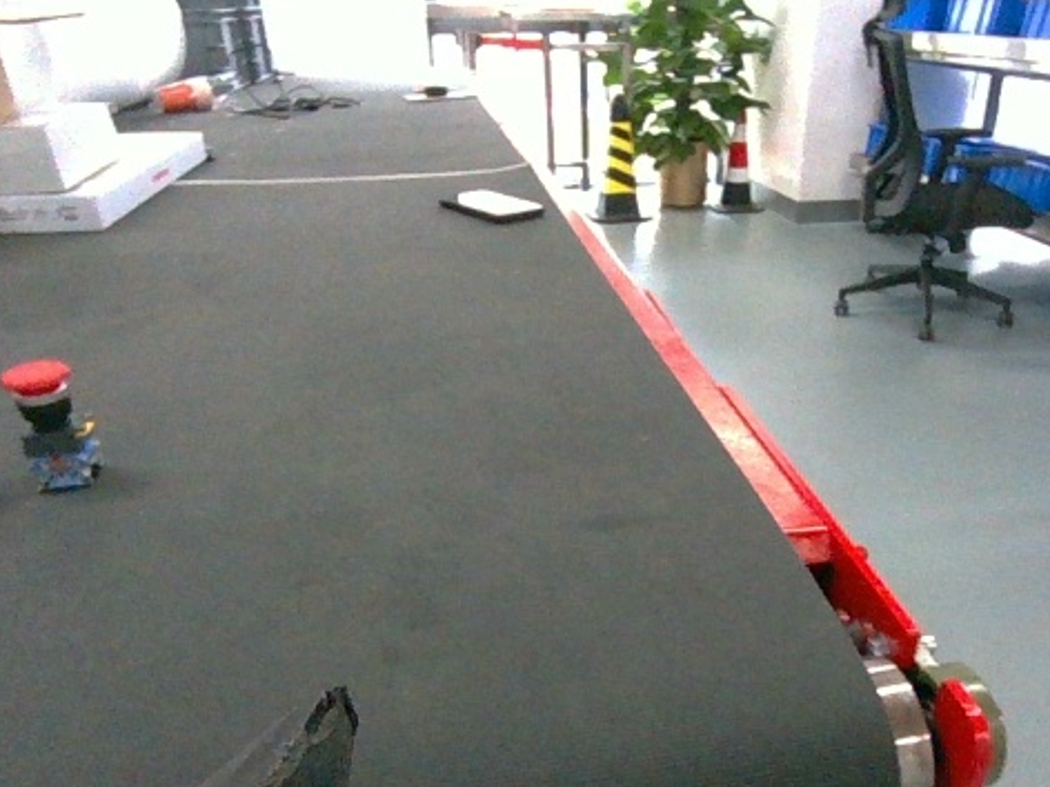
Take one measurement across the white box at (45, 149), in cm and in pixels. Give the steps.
Real size ≈ 10.6 cm
Edges: (35, 115), (59, 191)
Apparent size = √((59 - 35)² + (191 - 115)²) = 80 px
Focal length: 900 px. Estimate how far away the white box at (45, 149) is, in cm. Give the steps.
Distance from the camera = focal length · real size / apparent size = 900 · 10.6 / 80 = 119.2 cm
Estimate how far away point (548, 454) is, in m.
0.647
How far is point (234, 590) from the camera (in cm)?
49.7
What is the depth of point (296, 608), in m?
0.484
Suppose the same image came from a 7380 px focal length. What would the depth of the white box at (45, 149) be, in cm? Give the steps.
Distance from the camera = focal length · real size / apparent size = 7380 · 10.6 / 80 = 977.9 cm
